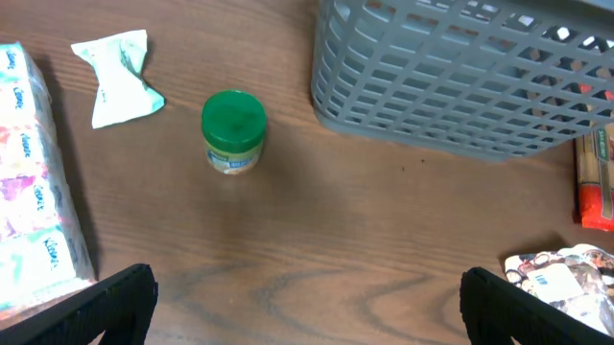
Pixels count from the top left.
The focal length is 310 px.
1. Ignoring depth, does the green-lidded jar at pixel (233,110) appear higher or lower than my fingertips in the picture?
higher
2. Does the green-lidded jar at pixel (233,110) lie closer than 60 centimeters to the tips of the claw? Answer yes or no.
yes
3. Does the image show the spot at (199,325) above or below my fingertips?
below
